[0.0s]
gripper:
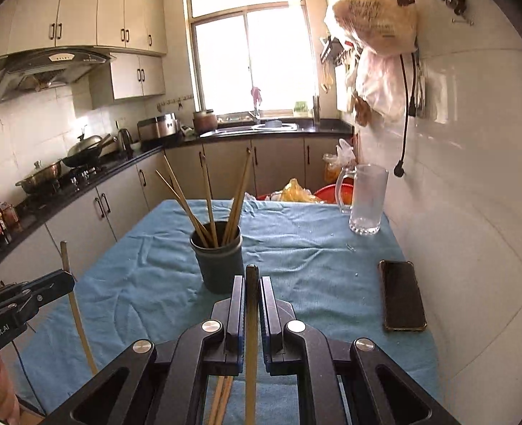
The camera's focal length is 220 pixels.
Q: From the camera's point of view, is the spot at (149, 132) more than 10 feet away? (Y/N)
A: N
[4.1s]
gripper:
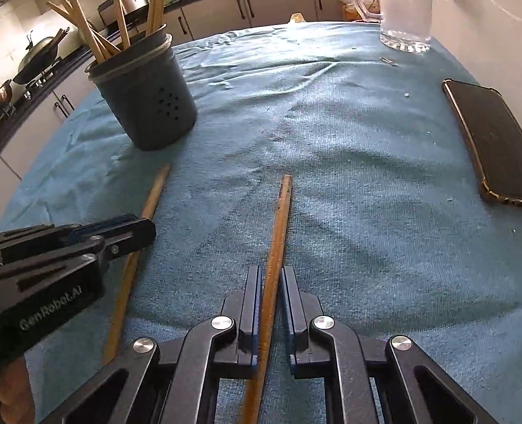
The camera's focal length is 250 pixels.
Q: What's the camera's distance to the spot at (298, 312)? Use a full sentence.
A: Relative to the camera, the spot at (298, 312) sits at a depth of 0.3 feet.
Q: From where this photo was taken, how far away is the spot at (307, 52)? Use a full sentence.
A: From the look of it, the spot at (307, 52) is 0.9 feet from the camera.
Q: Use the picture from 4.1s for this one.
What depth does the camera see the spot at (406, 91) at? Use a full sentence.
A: The distance from the camera to the spot at (406, 91) comes out to 0.7 feet.
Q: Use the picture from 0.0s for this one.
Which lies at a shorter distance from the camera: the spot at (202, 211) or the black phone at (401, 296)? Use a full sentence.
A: In the comparison between the spot at (202, 211) and the black phone at (401, 296), the closer to the camera is the black phone at (401, 296).
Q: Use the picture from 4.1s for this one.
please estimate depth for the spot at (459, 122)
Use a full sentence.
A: The spot at (459, 122) has a depth from the camera of 0.5 feet.
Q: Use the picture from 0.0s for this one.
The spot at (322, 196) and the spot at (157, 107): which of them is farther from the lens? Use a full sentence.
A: Comparing how far the spot at (322, 196) and the spot at (157, 107) are from the camera, the farther is the spot at (157, 107).
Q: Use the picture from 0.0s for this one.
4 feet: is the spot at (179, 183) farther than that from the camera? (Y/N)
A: Y
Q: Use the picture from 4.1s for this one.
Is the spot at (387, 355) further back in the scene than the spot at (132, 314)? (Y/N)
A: N
